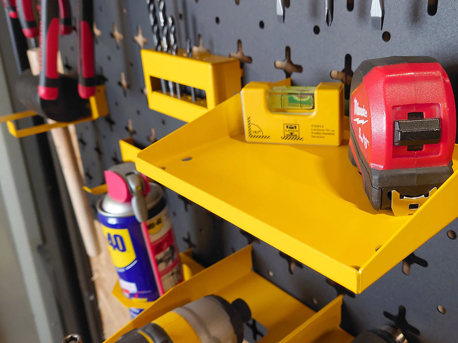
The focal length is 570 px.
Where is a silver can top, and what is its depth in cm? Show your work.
Pixel: (126, 207)
Endpoints: (96, 210), (162, 194)
Apparent size = sqrt((162 - 96)^2 + (210 - 194)^2) = 68 px
True size: about 6.9 cm
Depth = focal length * true size / apparent size = 570 * 6.9 / 68 = 57.8 cm
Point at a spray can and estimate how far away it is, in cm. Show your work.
Pixel: (139, 235)
Endpoints: (121, 163), (154, 299)
Apparent size = sqrt((154 - 121)^2 + (299 - 163)^2) = 140 px
True size: about 14.5 cm
Depth = focal length * true size / apparent size = 570 * 14.5 / 140 = 59.0 cm
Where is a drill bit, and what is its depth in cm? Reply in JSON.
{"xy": [154, 27], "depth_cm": 58.2}
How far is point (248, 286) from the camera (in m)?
0.609
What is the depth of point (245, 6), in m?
0.520
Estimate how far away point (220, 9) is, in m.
0.544
